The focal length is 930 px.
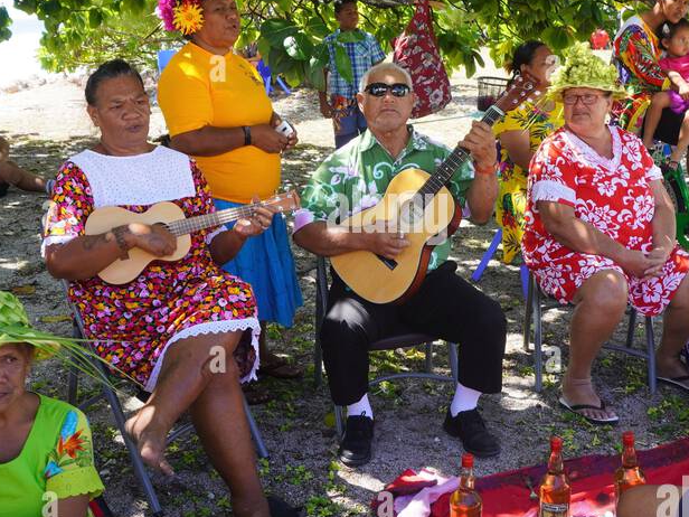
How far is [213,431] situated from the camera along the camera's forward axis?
347 centimetres

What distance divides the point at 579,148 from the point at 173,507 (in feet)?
8.21

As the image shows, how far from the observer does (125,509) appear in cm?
379

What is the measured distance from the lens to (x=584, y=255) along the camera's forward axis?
14.9ft

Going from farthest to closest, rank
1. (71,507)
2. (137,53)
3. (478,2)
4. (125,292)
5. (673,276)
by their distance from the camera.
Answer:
(137,53) > (478,2) > (673,276) > (125,292) > (71,507)

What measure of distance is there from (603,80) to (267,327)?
2.47m

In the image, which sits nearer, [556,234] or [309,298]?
[556,234]

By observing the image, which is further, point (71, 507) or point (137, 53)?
point (137, 53)

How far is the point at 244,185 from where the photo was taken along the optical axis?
457 centimetres

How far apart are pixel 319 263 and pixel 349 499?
1314 millimetres

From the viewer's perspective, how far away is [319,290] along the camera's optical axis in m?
4.64

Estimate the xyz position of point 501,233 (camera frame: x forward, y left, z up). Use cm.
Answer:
(615, -105, 17)

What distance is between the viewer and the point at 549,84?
472cm

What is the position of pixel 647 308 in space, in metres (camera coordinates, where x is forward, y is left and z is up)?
(4.62, -1.53, -0.25)

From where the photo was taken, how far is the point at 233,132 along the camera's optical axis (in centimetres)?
450

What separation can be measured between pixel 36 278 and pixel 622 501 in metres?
4.99

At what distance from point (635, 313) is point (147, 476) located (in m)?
2.91

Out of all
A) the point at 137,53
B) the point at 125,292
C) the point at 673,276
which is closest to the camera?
the point at 125,292

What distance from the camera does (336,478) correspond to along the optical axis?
400 cm

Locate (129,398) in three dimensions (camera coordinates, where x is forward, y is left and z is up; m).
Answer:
(4.75, 1.09, -0.71)

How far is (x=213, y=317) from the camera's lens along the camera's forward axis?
369 cm

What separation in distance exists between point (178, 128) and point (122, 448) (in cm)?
153
